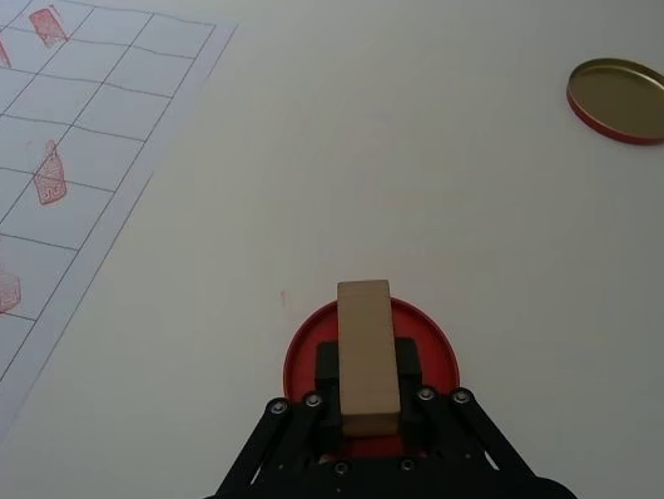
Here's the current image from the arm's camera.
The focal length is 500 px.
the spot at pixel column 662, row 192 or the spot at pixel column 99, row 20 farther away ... The spot at pixel column 99, row 20.
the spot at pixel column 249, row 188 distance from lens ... 236 millimeters.
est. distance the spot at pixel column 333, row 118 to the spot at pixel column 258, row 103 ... 42 millimeters.
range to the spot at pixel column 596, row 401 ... 189 millimeters.
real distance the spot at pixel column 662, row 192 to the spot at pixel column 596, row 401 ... 122 millimeters.
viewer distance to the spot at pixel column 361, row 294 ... 170 millimeters.
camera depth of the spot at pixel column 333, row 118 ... 261 millimeters.
